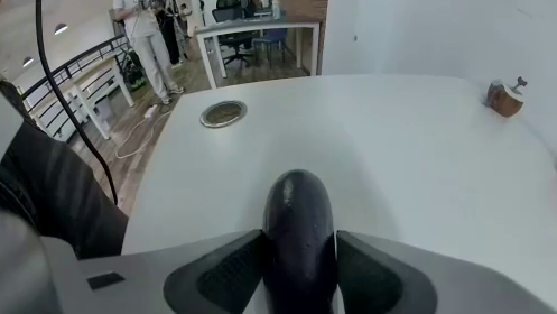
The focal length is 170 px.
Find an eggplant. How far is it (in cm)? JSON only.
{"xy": [298, 256], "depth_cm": 9.1}
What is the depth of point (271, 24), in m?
1.424
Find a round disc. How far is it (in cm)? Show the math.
Location: (223, 113)
Endpoints: (201, 121), (246, 106)
Size in the image = sqrt((246 - 201)**2 + (121 - 106)**2) = 47 px
Physical size ~ 7.0 cm
Depth = focal length * physical size / size in the image = 170 * 7.0 / 47 = 25.3 cm
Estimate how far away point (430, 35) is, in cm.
51.2
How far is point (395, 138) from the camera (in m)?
0.208
